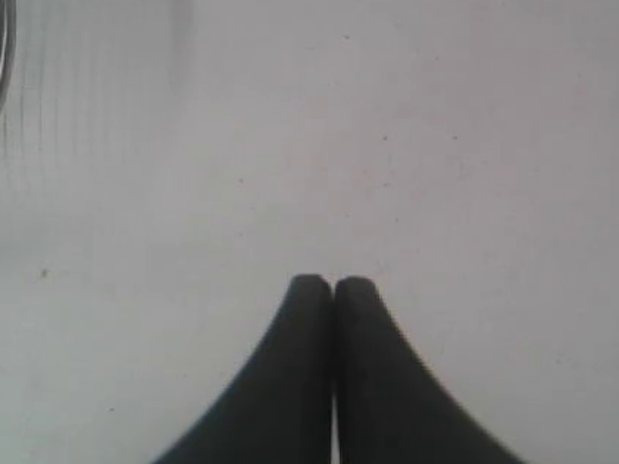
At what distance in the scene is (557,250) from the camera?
282 millimetres

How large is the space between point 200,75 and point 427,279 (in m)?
0.124

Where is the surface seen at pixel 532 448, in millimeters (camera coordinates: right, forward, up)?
(86, 287, -82)

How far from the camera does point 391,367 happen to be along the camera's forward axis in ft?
0.293

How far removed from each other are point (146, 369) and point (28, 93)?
0.124 meters

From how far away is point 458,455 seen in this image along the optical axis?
0.236 feet

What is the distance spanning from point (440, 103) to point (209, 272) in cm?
11.5

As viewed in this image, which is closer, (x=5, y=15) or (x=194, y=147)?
(x=5, y=15)

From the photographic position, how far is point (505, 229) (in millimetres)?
284

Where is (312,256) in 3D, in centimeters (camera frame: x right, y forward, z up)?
(0.1, 29.3, -1.0)

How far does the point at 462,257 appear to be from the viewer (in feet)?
0.939

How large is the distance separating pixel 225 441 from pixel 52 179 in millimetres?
253

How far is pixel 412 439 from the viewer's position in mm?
75

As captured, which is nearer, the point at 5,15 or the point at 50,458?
the point at 5,15

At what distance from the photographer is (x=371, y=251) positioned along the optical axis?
29.0 centimetres

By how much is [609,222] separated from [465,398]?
0.088m

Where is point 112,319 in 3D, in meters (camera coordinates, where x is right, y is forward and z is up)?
(-0.080, 0.305, -0.035)

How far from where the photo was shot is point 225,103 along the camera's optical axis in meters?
0.294

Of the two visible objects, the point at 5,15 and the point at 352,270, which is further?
the point at 352,270

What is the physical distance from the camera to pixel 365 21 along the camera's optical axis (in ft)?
0.935

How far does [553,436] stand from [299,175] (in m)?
0.140
